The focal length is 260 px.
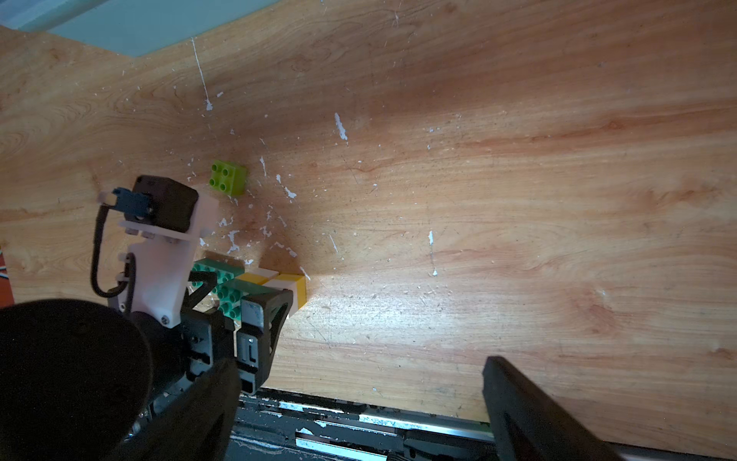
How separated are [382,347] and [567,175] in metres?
0.23

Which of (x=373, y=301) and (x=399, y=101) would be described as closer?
(x=399, y=101)

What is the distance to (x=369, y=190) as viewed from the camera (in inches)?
10.45

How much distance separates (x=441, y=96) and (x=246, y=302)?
9.27 inches

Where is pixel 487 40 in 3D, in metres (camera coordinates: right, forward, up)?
(0.108, 0.218, 0.145)

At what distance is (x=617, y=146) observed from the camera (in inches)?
7.92

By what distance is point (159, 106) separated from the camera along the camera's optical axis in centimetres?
33.6

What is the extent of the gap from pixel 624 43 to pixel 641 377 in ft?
0.82

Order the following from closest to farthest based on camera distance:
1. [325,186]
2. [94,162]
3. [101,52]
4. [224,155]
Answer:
[325,186]
[224,155]
[101,52]
[94,162]

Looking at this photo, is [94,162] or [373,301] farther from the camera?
[94,162]

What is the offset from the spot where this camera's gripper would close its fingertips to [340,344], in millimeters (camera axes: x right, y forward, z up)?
(-24, 205, -79)

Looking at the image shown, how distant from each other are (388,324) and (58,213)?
571mm

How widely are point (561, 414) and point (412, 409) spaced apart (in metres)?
0.26

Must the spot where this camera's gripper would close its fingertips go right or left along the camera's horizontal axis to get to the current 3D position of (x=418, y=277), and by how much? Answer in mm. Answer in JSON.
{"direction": "right", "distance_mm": 58}

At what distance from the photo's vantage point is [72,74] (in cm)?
37.9

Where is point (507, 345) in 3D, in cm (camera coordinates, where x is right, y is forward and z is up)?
(13.9, 24.4, -10.7)

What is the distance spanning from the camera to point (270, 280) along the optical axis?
0.911ft

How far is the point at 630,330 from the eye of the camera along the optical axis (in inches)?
8.41

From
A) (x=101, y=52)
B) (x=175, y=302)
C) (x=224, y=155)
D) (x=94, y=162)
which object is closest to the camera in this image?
(x=175, y=302)

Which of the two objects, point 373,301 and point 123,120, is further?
point 123,120

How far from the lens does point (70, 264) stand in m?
0.44

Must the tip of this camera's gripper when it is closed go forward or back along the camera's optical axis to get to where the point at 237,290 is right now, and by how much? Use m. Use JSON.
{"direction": "forward", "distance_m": 0.140}

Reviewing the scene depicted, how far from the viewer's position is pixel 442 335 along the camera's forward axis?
26.2cm

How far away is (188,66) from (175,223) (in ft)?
0.75

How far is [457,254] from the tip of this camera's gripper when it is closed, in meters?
0.18

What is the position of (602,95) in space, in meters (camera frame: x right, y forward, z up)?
(0.188, 0.200, 0.094)

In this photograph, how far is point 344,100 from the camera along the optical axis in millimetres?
262
